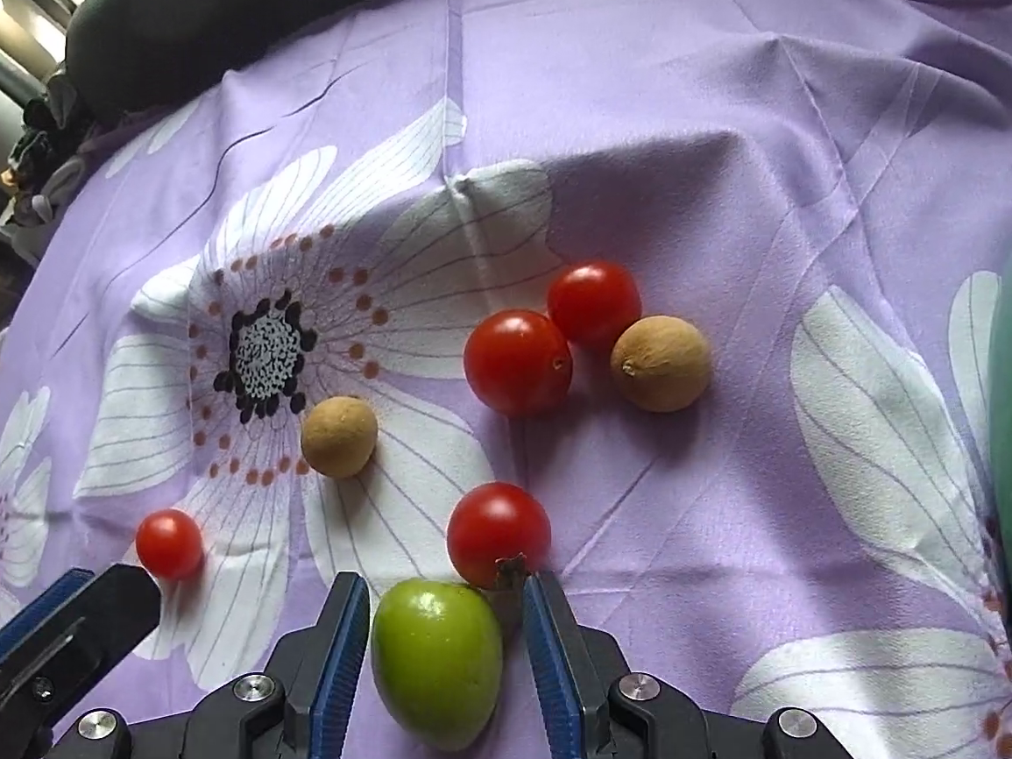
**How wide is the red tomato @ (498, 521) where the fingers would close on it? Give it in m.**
0.027

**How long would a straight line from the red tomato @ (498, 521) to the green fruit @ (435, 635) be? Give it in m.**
0.033

